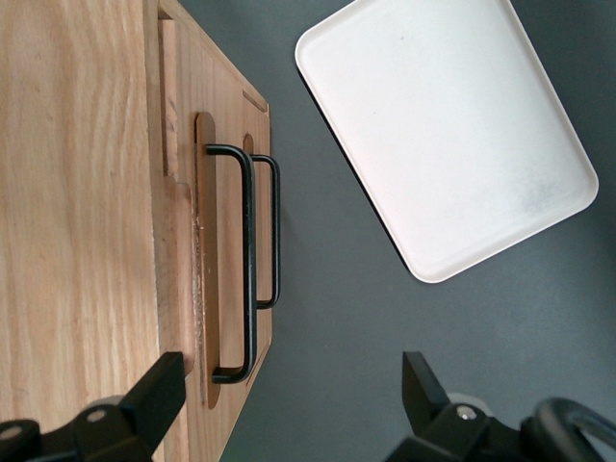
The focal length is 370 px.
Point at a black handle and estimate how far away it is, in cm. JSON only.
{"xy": [223, 374], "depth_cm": 26.4}
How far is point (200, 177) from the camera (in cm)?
24.0
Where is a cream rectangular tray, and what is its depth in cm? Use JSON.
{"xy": [435, 95], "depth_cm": 48.7}
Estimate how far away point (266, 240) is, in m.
0.492
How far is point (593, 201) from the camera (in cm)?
48.7
